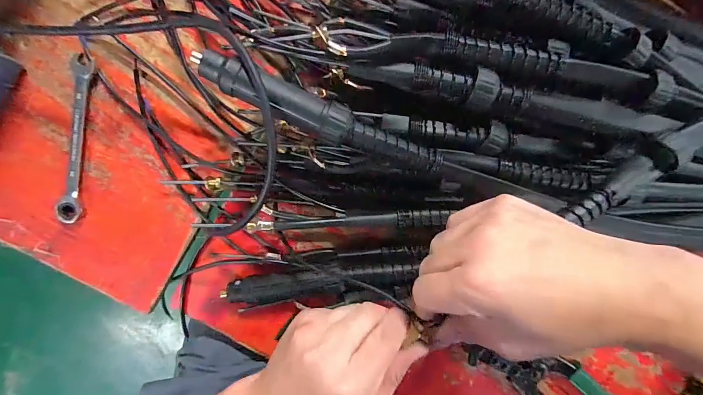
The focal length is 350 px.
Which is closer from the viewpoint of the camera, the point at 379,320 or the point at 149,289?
the point at 379,320

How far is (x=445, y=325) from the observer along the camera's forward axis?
246 mm

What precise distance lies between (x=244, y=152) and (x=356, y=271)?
5.92 inches

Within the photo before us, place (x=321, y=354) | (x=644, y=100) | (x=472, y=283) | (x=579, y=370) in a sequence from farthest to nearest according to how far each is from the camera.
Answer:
1. (x=579, y=370)
2. (x=644, y=100)
3. (x=321, y=354)
4. (x=472, y=283)

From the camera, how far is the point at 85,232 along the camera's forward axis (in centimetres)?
34.1

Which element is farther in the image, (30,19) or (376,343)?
(30,19)

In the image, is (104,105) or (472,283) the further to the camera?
(104,105)

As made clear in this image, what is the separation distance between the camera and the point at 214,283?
0.36 m

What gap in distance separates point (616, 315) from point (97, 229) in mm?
414

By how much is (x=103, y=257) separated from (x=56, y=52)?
195 millimetres

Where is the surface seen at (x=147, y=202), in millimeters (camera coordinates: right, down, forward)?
(-195, 5, 338)

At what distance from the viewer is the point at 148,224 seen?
340 mm

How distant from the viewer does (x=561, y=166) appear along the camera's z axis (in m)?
0.30

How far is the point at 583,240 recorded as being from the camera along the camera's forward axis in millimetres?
203

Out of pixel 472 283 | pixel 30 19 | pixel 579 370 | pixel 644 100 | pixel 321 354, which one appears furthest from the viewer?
pixel 579 370

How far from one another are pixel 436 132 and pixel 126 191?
29.1 cm

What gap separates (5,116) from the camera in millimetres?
326

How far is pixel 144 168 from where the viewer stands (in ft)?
1.10

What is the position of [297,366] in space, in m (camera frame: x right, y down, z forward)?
(-0.035, 0.108, 0.227)

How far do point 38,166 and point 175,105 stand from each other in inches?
5.50

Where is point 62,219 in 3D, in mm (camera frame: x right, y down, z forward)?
(-268, 21, 328)

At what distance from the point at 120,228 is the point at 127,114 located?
0.11 meters

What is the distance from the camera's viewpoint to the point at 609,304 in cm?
18.3
